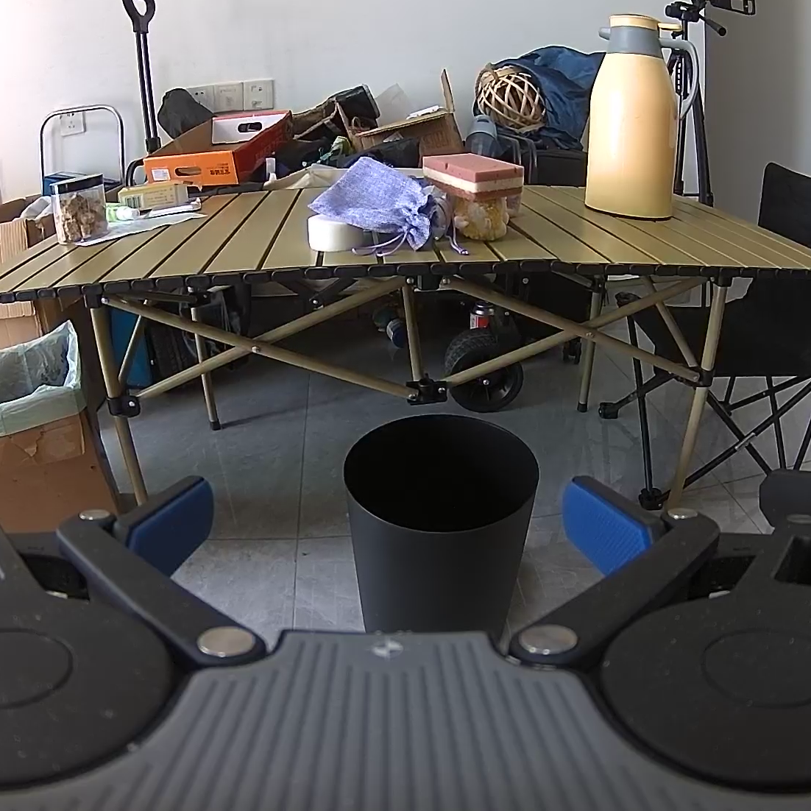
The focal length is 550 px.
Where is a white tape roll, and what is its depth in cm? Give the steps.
Location: (325, 234)
Endpoints: (307, 232), (363, 232)
Apparent size = 363 - 307 = 56 px
Real size ~ 6.0 cm
Distance = focal length * real size / apparent size = 550 * 6.0 / 56 = 58.9 cm
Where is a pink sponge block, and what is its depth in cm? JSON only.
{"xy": [464, 174], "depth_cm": 55.7}
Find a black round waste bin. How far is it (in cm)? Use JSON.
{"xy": [439, 490], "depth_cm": 72.6}
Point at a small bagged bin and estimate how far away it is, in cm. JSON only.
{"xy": [18, 427], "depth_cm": 59.4}
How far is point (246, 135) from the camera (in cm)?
129.7
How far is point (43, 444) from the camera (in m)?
0.618
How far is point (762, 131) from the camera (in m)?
1.978
